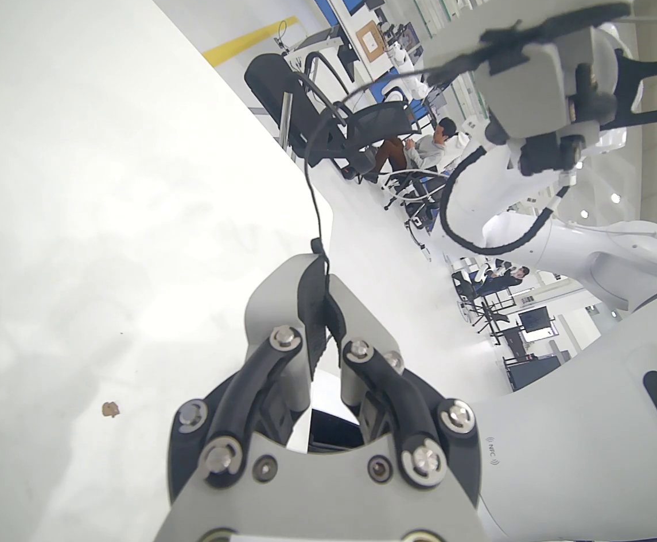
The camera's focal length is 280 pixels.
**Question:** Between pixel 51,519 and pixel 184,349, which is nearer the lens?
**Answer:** pixel 51,519

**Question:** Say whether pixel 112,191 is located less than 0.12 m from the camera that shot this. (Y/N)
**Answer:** N

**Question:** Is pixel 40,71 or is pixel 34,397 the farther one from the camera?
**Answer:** pixel 40,71

